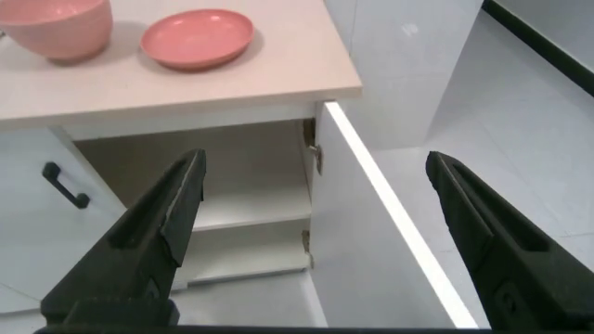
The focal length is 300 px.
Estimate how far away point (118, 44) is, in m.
0.477
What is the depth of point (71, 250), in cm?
68.6
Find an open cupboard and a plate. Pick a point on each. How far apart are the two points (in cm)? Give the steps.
Open cupboard: at (232, 194), depth ≈ 72.9 cm
Plate: at (198, 37), depth ≈ 48.1 cm
Difference in the image plane ≈ 27.4 cm
Depth difference = 72.9 - 48.1 = 24.8 cm
Distance = √(difference in the image plane² + depth difference²) = √(27.4² + 24.8²) = 37.0 cm
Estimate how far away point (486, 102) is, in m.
1.557
